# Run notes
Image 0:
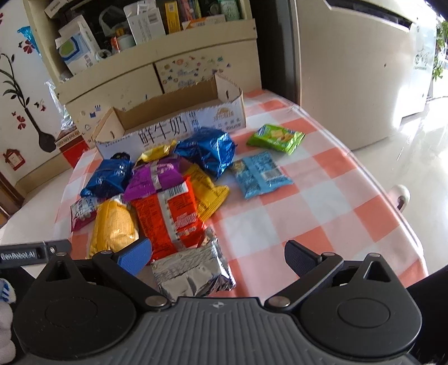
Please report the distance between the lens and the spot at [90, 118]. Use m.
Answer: approximately 0.461 meters
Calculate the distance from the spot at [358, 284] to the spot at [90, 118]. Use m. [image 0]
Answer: approximately 0.609 meters
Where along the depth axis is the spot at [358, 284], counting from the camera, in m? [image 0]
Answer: approximately 0.057 meters
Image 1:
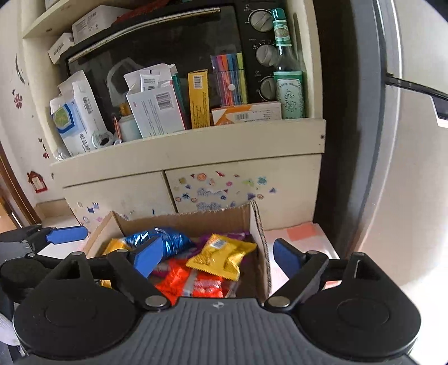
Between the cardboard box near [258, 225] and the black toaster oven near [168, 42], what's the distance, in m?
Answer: approximately 0.346 meters
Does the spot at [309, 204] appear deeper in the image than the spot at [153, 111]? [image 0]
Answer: no
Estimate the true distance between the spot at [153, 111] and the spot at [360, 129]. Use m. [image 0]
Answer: approximately 0.679 meters
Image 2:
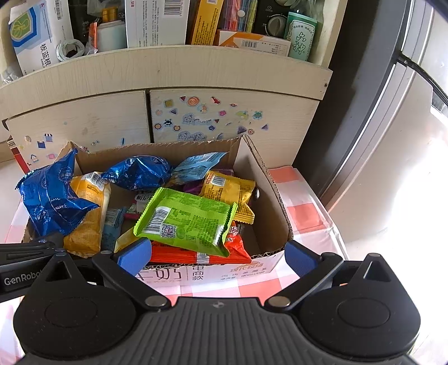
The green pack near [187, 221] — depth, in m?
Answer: approximately 0.175 meters
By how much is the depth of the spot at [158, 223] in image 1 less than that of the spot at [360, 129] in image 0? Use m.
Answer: 0.198 meters
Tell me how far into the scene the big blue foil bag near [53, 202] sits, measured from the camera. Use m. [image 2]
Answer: approximately 0.150 meters
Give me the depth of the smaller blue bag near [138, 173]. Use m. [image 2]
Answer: approximately 0.252 meters
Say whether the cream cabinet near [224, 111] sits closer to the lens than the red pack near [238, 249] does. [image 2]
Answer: no
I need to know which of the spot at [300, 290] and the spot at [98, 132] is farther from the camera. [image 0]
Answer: the spot at [98, 132]
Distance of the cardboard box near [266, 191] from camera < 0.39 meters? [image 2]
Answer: yes
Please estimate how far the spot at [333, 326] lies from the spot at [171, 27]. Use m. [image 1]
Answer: approximately 0.417 meters
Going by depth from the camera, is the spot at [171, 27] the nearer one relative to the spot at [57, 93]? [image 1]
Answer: yes
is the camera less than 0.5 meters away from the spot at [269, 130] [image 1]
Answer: yes
